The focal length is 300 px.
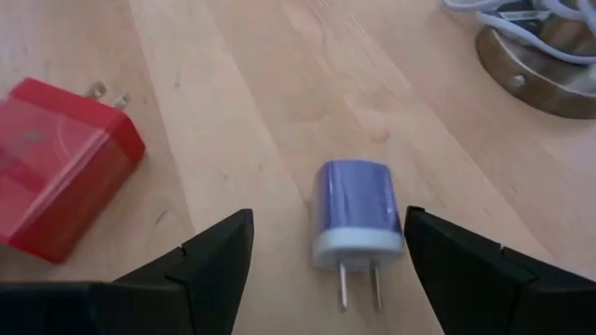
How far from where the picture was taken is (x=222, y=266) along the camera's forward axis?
75 millimetres

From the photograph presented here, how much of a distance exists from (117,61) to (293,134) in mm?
105

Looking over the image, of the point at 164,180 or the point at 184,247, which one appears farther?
the point at 164,180

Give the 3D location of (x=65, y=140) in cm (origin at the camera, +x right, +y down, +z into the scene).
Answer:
(-8.3, -1.0, 10.5)

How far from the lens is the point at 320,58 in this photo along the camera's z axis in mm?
185

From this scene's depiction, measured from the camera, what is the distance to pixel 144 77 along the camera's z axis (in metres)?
0.16

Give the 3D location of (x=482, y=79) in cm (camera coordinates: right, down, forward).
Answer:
(11.9, -5.8, 19.4)

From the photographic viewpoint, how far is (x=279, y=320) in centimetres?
10.7

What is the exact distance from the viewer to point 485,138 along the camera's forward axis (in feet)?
0.55

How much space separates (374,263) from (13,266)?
128mm

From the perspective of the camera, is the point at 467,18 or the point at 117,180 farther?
the point at 467,18

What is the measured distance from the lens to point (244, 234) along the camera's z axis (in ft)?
0.30

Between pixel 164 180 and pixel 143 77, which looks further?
pixel 143 77

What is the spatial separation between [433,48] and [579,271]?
15.0 centimetres

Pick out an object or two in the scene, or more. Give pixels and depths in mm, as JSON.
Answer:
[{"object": "small purple plug block", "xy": [358, 213], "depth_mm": 102}, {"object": "red block", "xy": [57, 177], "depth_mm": 98}]

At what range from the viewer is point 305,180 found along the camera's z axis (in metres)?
0.14

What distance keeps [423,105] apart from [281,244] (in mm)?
116

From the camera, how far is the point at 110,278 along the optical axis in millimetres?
108
